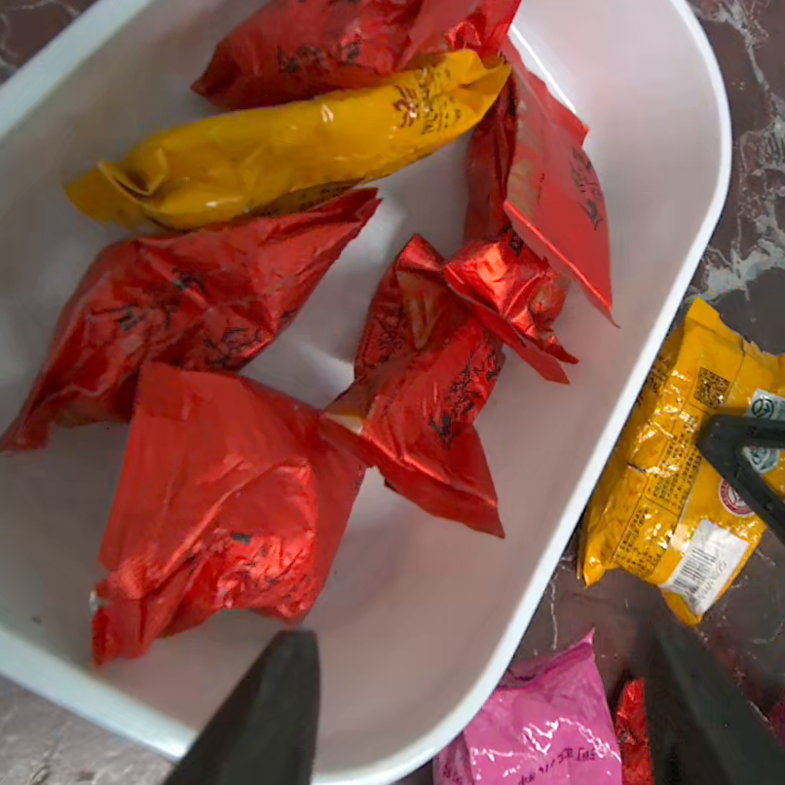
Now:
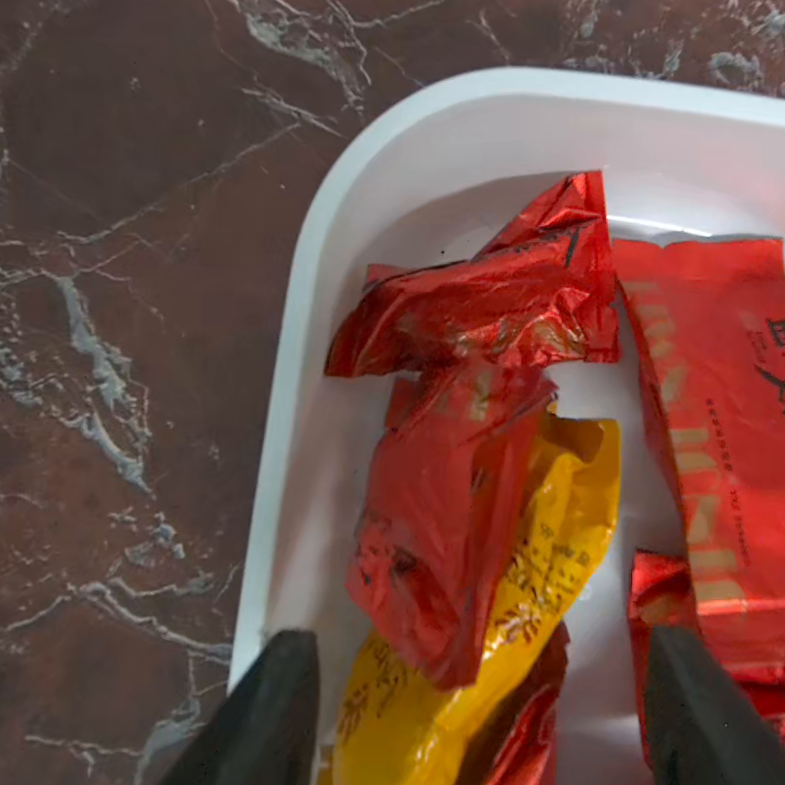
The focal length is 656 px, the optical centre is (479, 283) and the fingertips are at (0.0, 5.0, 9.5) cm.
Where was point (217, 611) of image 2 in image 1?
[6, 19]
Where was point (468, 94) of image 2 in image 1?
out of view
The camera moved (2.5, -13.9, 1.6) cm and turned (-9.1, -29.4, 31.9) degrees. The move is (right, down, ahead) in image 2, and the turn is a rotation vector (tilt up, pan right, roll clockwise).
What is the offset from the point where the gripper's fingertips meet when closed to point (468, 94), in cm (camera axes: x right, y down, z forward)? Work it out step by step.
Match in image 1: out of view, so can't triangulate
Estimated depth ~ 14.5 cm
Right of the camera ~ -0.2 cm
Down from the camera ~ -3.9 cm
Offset = (right, down, depth) - fingertips = (-0.2, -3.9, 14.5) - (0.0, 5.0, 9.5) = (-0.2, -8.9, 5.0) cm
Between the fingers? no
